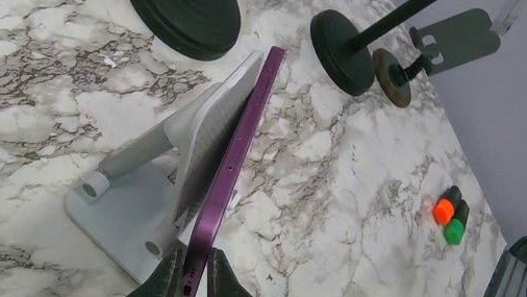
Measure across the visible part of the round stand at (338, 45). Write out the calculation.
Real size ≈ 10.7 cm
Edge pixels: (321, 13), (363, 92)
Size in the image = sqrt((363 - 321)^2 + (92 - 13)^2) = 89 px
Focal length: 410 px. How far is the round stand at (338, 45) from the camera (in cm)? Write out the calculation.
Depth = focal length * real size / size in the image = 410 * 10.7 / 89 = 49.3 cm
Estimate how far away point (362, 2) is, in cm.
62.2
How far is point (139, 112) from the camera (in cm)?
28.3
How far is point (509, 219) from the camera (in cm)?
73.1
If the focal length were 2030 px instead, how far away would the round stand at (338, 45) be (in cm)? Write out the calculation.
Depth = focal length * real size / size in the image = 2030 * 10.7 / 89 = 244.1 cm
